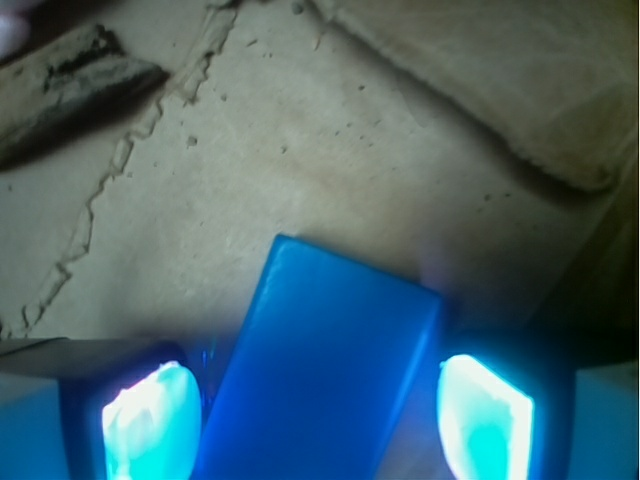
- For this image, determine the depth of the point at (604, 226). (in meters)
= 0.057
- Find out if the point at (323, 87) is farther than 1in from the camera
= yes
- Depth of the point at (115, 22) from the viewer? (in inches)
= 2.9
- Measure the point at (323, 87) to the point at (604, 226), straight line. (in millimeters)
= 60
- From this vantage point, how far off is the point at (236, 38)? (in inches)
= 2.7
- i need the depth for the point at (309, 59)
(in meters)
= 0.066
